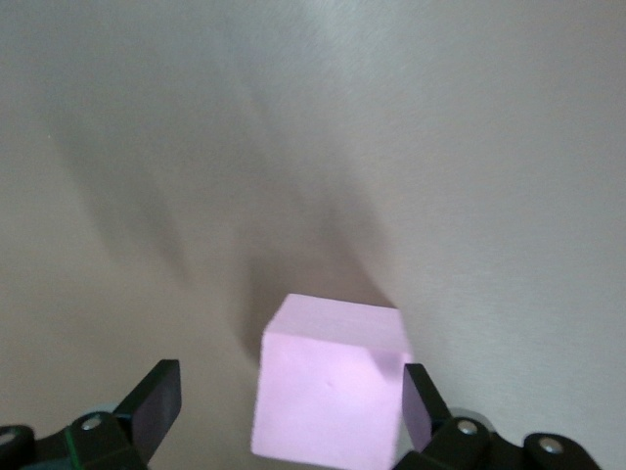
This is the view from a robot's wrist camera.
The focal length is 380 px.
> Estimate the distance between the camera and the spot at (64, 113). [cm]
22.1
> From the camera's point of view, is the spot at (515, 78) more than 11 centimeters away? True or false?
True
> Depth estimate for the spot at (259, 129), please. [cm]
21.0
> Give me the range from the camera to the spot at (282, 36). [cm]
20.2
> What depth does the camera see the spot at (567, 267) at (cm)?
20.4
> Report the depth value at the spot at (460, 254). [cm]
20.8
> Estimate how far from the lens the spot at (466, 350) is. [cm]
21.5
